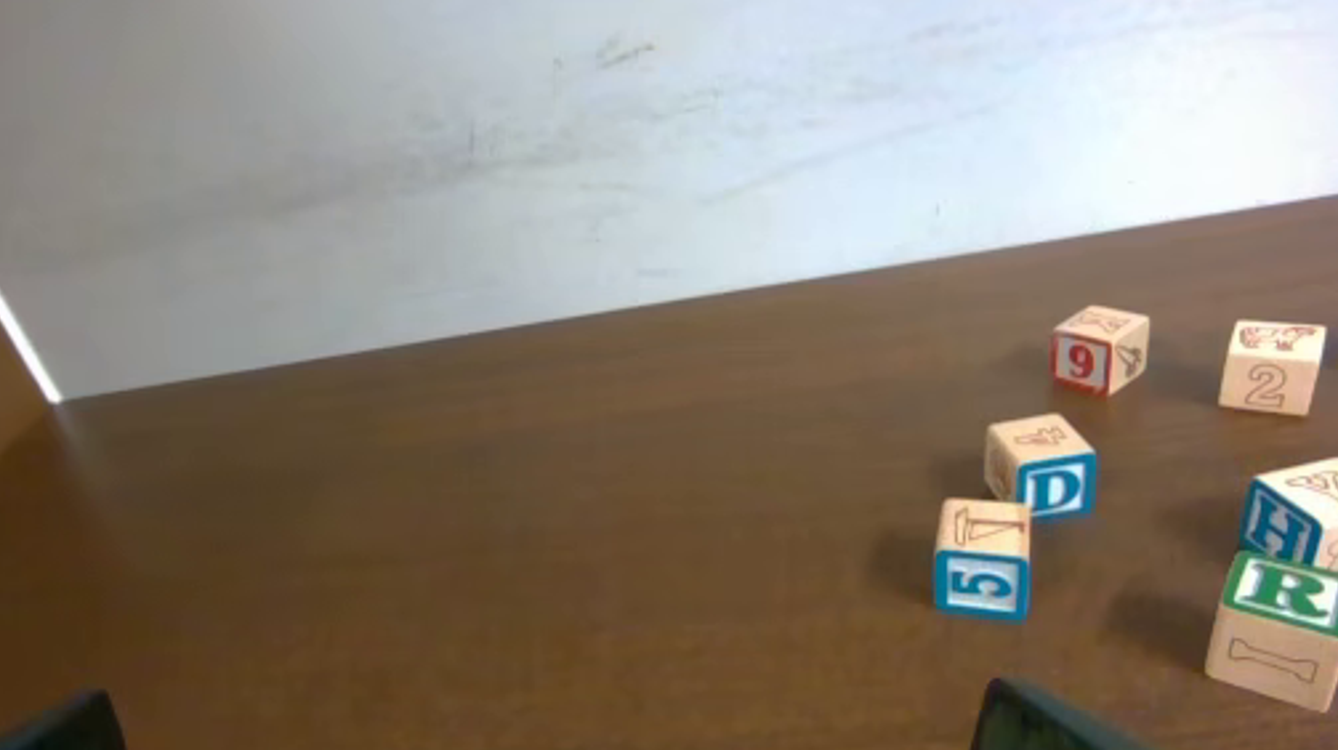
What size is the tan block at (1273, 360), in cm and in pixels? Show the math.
True span ≈ 3.8 cm
Endpoints: (1263, 411), (1281, 325)
Apparent span = √((1281 - 1263)² + (411 - 325)²) = 88 px
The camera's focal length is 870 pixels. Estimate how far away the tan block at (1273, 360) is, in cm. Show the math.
Depth = focal length · true span / apparent span = 870 · 3.8 / 88 = 37.6 cm
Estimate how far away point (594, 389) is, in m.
0.53
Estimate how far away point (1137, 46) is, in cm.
50.3
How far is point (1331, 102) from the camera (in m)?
0.51
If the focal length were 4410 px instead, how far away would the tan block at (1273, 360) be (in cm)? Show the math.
Depth = focal length · true span / apparent span = 4410 · 3.8 / 88 = 190.4 cm
